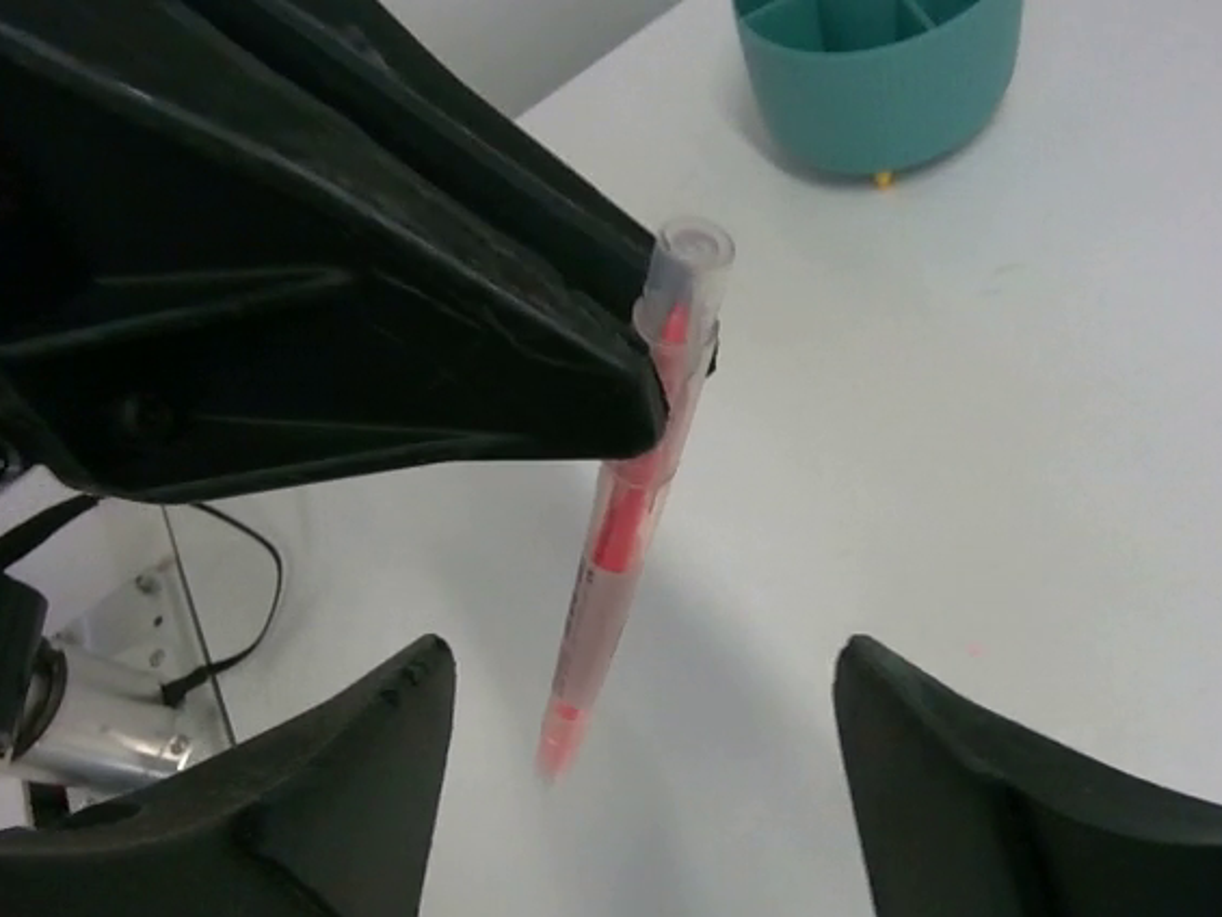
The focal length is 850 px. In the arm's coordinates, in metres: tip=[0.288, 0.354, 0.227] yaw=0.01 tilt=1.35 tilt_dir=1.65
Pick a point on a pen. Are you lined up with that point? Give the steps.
Pen: at (680, 301)
Going straight down, the gripper lands at: (643, 658)
Offset right in the picture: about 0.026 m
Offset up in the picture: about 0.012 m
Picture right, in the arm's axes = (cos(yaw), sin(yaw)) = (cos(0.01), sin(0.01)) = (1.000, 0.010)
Picture up, in the arm's axes = (-sin(yaw), cos(yaw)) = (-0.010, 1.000)
Move = offset right * picture right + offset up * picture up = 0.026 * (1.000, 0.010) + 0.012 * (-0.010, 1.000) = (0.026, 0.012) m
Goal = tip + move = (0.288, 0.354) + (0.026, 0.012) = (0.314, 0.366) m
Distance to move = sqrt(0.026^2 + 0.012^2) = 0.029 m
Lined up (within 0.02 m)? 0.029 >= 0.02, so no
